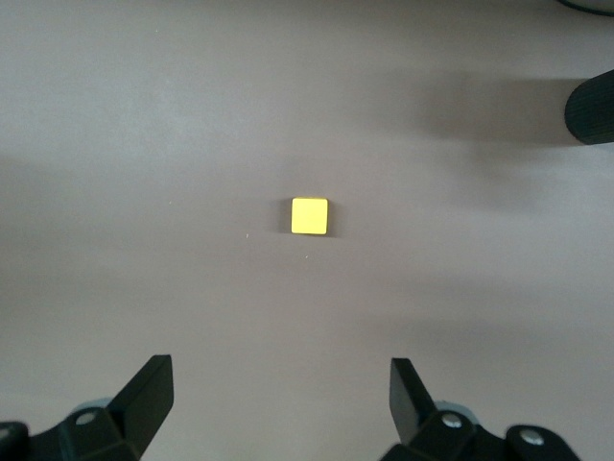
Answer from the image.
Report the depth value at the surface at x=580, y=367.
59.1 cm
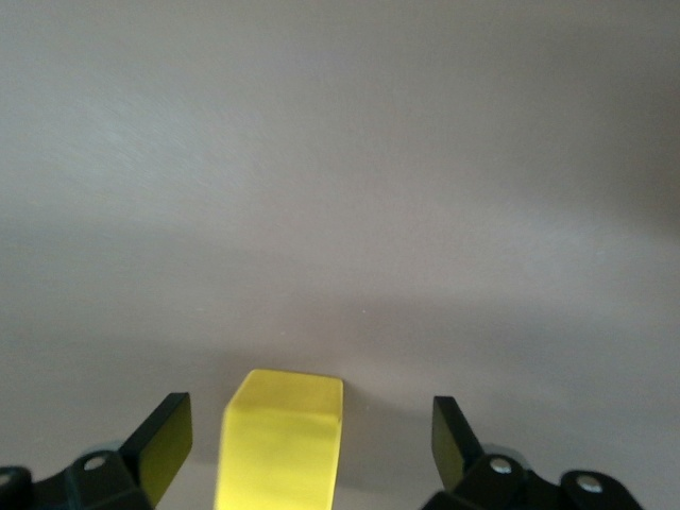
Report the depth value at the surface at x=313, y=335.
21.3 cm
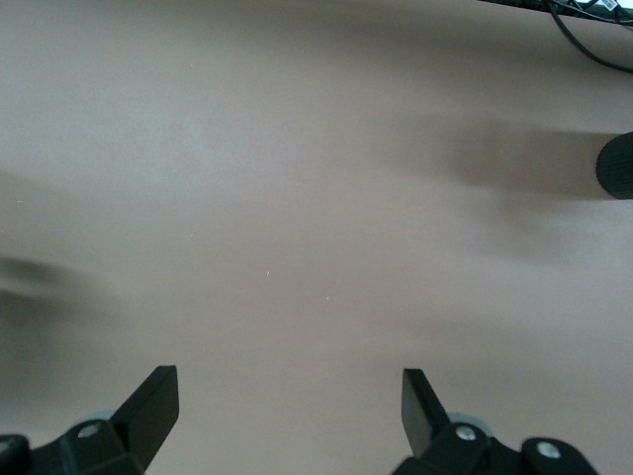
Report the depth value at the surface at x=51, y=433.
61.6 cm
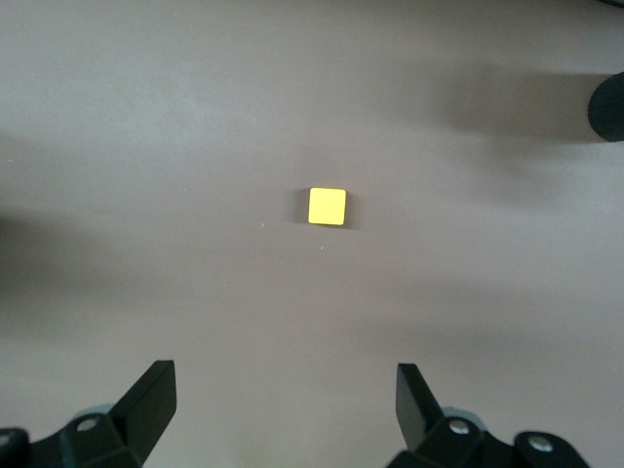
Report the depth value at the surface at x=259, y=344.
61.4 cm
